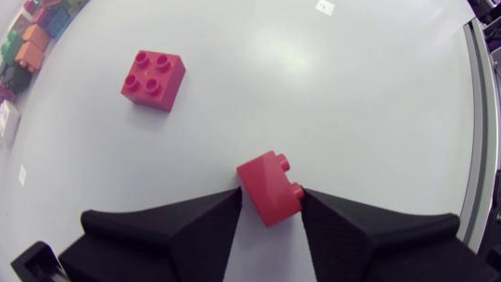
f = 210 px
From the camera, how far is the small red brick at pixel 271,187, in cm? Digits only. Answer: 10
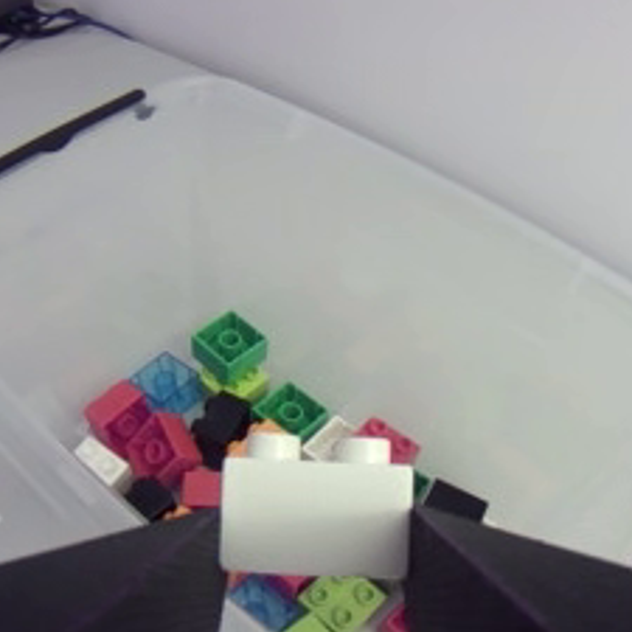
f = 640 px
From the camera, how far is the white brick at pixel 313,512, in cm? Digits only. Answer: 10
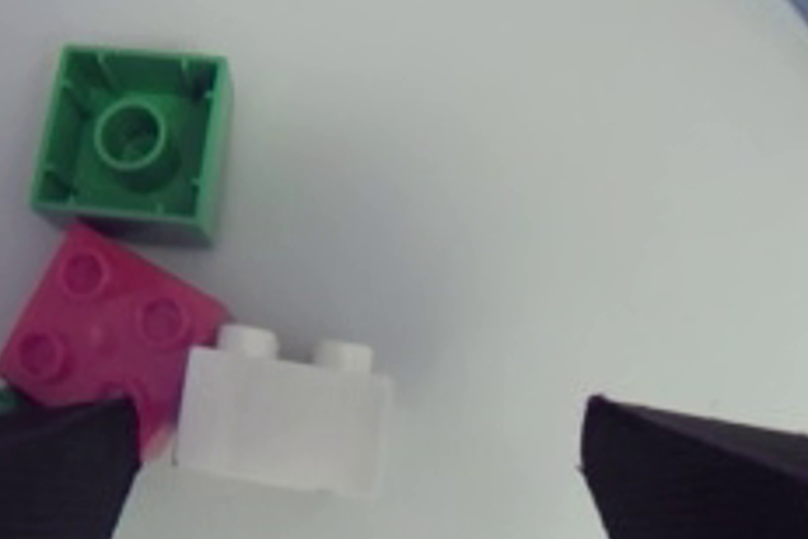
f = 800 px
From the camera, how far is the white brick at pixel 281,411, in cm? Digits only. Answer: 12
